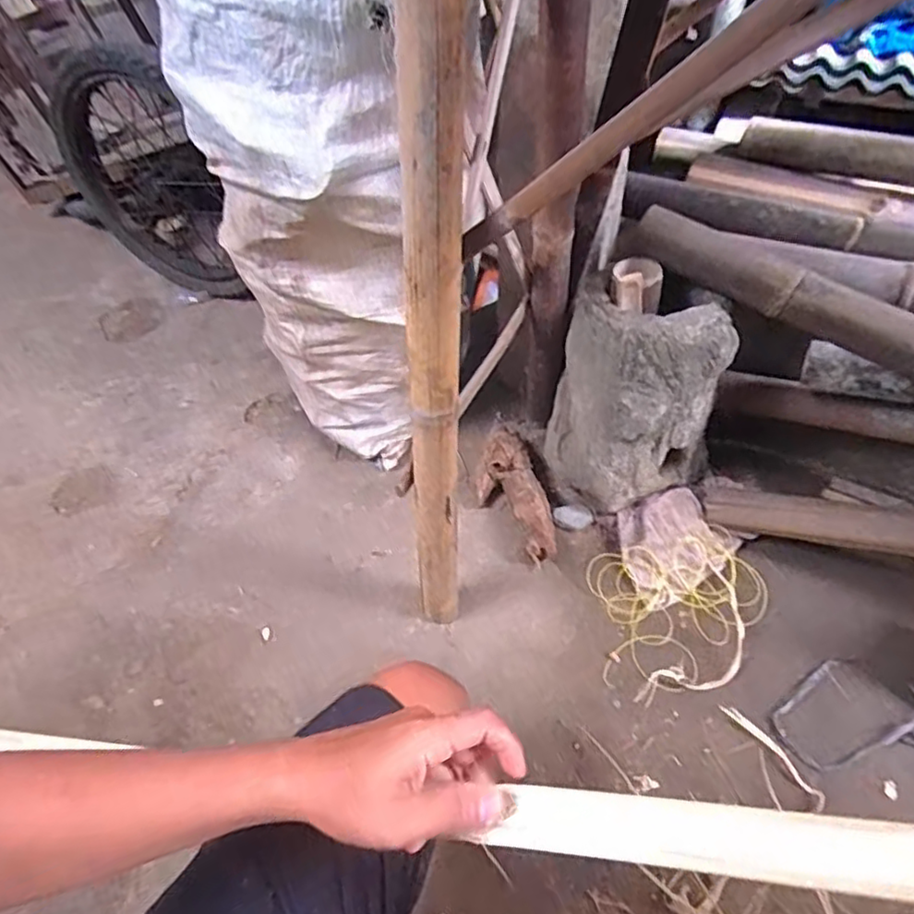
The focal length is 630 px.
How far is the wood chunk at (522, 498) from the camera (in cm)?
107.0
